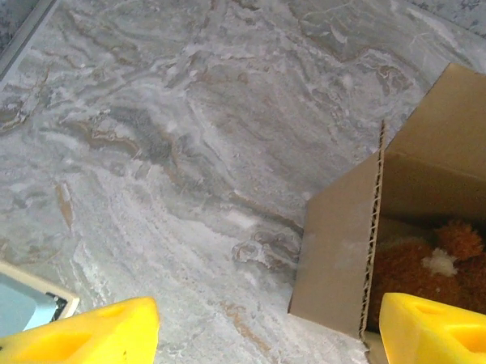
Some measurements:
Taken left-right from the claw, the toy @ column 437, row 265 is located 6.1 in to the right.
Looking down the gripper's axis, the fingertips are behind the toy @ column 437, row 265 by 6.4 in.
